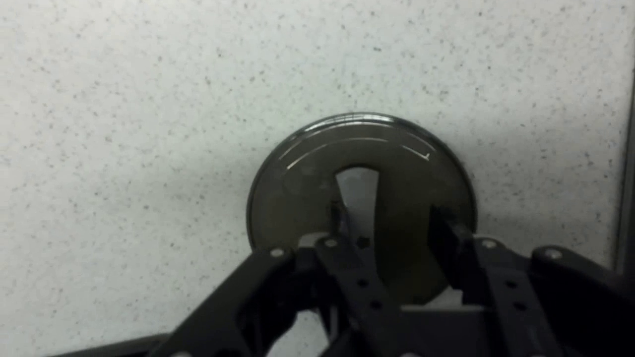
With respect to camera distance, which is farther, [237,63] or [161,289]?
[161,289]

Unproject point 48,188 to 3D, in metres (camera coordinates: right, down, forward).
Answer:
(-0.141, 0.004, 0.190)

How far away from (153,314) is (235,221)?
80 millimetres

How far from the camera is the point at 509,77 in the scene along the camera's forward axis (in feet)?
0.519

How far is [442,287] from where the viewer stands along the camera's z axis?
0.183 m

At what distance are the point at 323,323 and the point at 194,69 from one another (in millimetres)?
123

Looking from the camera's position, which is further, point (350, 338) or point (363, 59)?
point (363, 59)

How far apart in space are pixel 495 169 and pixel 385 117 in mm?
58

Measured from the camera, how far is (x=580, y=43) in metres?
0.152

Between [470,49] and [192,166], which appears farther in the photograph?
[192,166]

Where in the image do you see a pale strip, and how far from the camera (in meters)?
(358, 190), 0.168 meters

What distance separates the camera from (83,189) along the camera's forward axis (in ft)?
0.618

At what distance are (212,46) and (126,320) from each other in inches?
6.42

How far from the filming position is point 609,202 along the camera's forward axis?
0.172 metres

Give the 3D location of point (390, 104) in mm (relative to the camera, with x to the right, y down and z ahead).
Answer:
(32, -34, 165)

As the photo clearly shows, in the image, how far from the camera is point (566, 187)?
17.1 cm

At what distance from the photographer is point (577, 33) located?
15.1 centimetres

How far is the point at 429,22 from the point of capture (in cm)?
15.4
